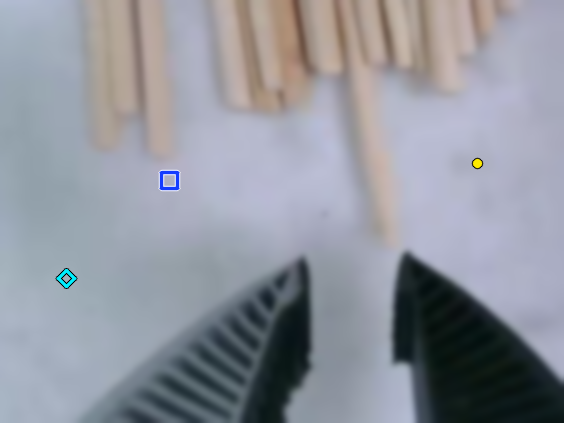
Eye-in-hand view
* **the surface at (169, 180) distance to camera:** 20.0 cm
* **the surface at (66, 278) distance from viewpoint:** 20.8 cm
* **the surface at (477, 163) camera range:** 18.3 cm
